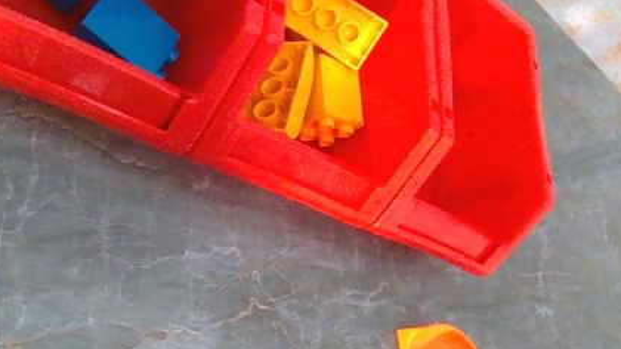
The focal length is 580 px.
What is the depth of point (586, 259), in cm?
56.6
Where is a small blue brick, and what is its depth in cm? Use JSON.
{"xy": [121, 22], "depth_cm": 25.6}
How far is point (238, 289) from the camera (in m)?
0.301
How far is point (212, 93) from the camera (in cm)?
25.1
